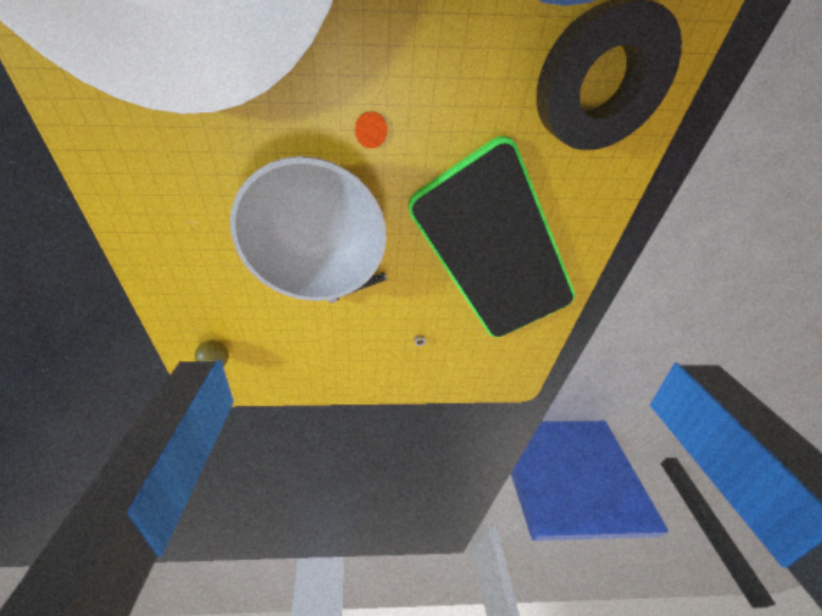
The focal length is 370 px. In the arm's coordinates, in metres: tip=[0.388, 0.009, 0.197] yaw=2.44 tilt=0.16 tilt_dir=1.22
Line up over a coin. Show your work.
Coin: pixel (370, 130)
Spot straight below the gripper: (389, 144)
Offset right in the image ≈ -0.011 m
Offset up in the image ≈ 0.009 m
Image right, in the arm's axes = (cos(yaw), sin(yaw)) = (cos(2.44), sin(2.44)) = (-0.764, 0.645)
Image up, in the arm's axes = (-sin(yaw), cos(yaw)) = (-0.645, -0.764)
Move = offset right × image right + offset up × image up = -0.011 × (-0.764, 0.645) + 0.009 × (-0.645, -0.764) = (0.003, -0.014) m
Goal = tip + move = (0.388, 0.009) + (0.003, -0.014) = (0.391, -0.005) m
Length of the move = √(0.003² + (-0.014)²) = 0.014 m
Lined up before moving (within 0.02 m)? 0.014 < 0.02, so yes
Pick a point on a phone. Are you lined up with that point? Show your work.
Phone: pixel (494, 238)
Spot straight below the gripper: (389, 144)
Offset right in the image ≈ 0.076 m
Offset up in the image ≈ -0.060 m
Image right, in the arm's axes = (cos(yaw), sin(yaw)) = (cos(2.44), sin(2.44)) = (-0.764, 0.645)
Image up, in the arm's axes = (-sin(yaw), cos(yaw)) = (-0.645, -0.764)
Move = offset right × image right + offset up × image up = 0.076 × (-0.764, 0.645) + (-0.060) × (-0.645, -0.764) = (-0.019, 0.095) m
Goal = tip + move = (0.388, 0.009) + (-0.019, 0.095) = (0.369, 0.104) m
Length of the move = √((-0.019)² + 0.095²) = 0.097 m
Lined up (within 0.02 m)? 0.097 ≥ 0.02, so no
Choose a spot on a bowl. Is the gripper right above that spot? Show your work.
Bowl: pixel (308, 228)
Spot straight below the gripper: (389, 144)
Offset right in the image ≈ -0.055 m
Offset up in the image ≈ -0.051 m
Image right, in the arm's axes = (cos(yaw), sin(yaw)) = (cos(2.44), sin(2.44)) = (-0.764, 0.645)
Image up, in the arm's axes = (-sin(yaw), cos(yaw)) = (-0.645, -0.764)
Move = offset right × image right + offset up × image up = -0.055 × (-0.764, 0.645) + (-0.051) × (-0.645, -0.764) = (0.075, 0.003) m
Goal = tip + move = (0.388, 0.009) + (0.075, 0.003) = (0.463, 0.012) m
Length of the move = √(0.075² + 0.003²) = 0.075 m
Lined up (within 0.02 m)? 0.075 ≥ 0.02, so no
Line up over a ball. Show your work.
Ball: pixel (212, 351)
Spot straight below the gripper: (389, 144)
Offset right in the image ≈ -0.149 m
Offset up in the image ≈ -0.152 m
Image right, in the arm's axes = (cos(yaw), sin(yaw)) = (cos(2.44), sin(2.44)) = (-0.764, 0.645)
Image up, in the arm's axes = (-sin(yaw), cos(yaw)) = (-0.645, -0.764)
Move = offset right × image right + offset up × image up = -0.149 × (-0.764, 0.645) + (-0.152) × (-0.645, -0.764) = (0.212, 0.020) m
Goal = tip + move = (0.388, 0.009) + (0.212, 0.020) = (0.600, 0.029) m
Length of the move = √(0.212² + 0.020²) = 0.213 m
Lined up before moving (within 0.02 m)? 0.213 ≥ 0.02, so no
